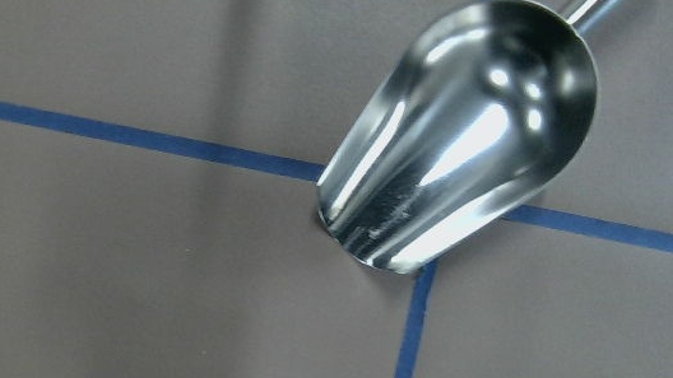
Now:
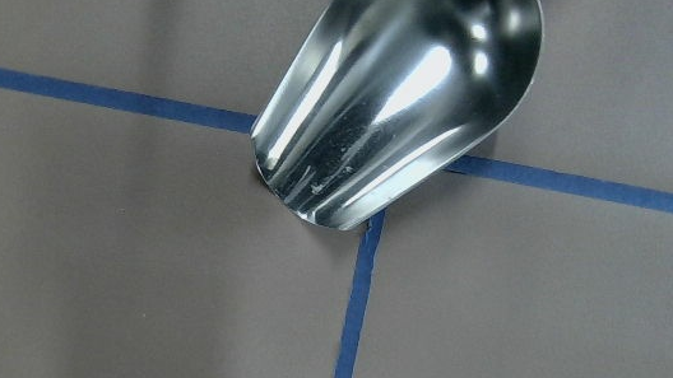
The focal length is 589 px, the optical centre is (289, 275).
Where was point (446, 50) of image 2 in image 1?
[502, 108]
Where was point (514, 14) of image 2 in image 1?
[569, 76]
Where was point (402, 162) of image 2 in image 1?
[459, 211]
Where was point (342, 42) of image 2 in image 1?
[404, 101]
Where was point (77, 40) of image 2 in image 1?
[149, 90]
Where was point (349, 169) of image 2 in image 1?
[406, 216]
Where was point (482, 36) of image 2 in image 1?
[537, 95]
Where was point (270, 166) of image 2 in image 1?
[333, 214]
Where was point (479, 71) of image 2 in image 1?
[534, 128]
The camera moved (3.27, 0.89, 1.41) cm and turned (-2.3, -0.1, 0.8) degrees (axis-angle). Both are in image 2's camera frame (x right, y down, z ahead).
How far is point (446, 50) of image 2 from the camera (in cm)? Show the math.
Match in image 1: (502, 108)
Lens distortion: small
Without the rotation = (502, 108) rotated by (2.3, 0.1, -0.8) degrees = (503, 79)
Disparity in x = 503 - 446 = 57 px
Pixels from centre = 503 - 289 = 214 px
Depth = (focal length * move right - pixels from centre * move ahead) / disparity = (589 * 3.27 - 214 * 1.41) / 57 = (1926.03 - 301.74) / 57 = 1624.29 / 57 = 28.5 cm
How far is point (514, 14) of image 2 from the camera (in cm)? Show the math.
Match in image 1: (569, 76)
Lens distortion: small
Without the rotation = (569, 76) rotated by (2.3, 0.1, -0.8) degrees = (571, 45)
Disparity in x = 571 - 514 = 57 px
Pixels from centre = 571 - 289 = 282 px
Depth = (focal length * move right - pixels from centre * move ahead) / disparity = (589 * 3.27 - 282 * 1.41) / 57 = (1926.03 - 397.62) / 57 = 1528.41 / 57 = 26.8 cm
